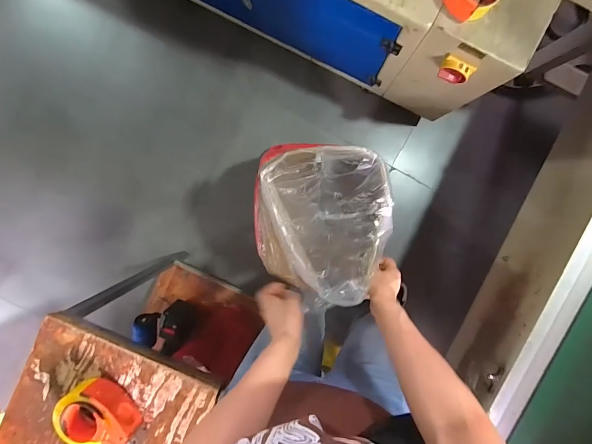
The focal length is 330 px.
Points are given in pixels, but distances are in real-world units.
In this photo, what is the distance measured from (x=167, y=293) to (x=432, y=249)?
1.014 m

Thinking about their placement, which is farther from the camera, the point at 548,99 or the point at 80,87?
the point at 80,87

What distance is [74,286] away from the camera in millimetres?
1567

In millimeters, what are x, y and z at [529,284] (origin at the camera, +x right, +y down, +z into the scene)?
(523, 138, 688)

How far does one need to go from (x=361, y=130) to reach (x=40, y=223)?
1375 millimetres

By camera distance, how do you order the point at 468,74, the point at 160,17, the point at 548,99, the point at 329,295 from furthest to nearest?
the point at 160,17, the point at 548,99, the point at 468,74, the point at 329,295

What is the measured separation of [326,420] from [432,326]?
3.143ft

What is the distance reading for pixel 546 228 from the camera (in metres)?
0.707

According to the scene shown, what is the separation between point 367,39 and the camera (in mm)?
1010

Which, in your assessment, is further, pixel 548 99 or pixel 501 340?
pixel 548 99

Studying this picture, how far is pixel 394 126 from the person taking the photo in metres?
1.237

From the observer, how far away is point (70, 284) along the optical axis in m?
1.566

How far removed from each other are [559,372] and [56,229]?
1873 mm

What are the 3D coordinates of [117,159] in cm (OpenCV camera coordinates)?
(-75.3, -27.1, 147.2)

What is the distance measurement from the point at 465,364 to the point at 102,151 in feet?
5.036

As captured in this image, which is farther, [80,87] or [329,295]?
[80,87]

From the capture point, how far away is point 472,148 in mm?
1182

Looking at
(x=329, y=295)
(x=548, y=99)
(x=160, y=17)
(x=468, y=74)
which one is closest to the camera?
(x=329, y=295)

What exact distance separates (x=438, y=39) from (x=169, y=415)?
3.389ft

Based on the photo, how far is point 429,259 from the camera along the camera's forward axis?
125.9cm

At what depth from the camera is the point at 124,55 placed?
4.340ft

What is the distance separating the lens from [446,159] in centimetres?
123.3

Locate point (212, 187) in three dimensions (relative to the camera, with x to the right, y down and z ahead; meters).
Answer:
(-0.319, -0.137, 1.314)
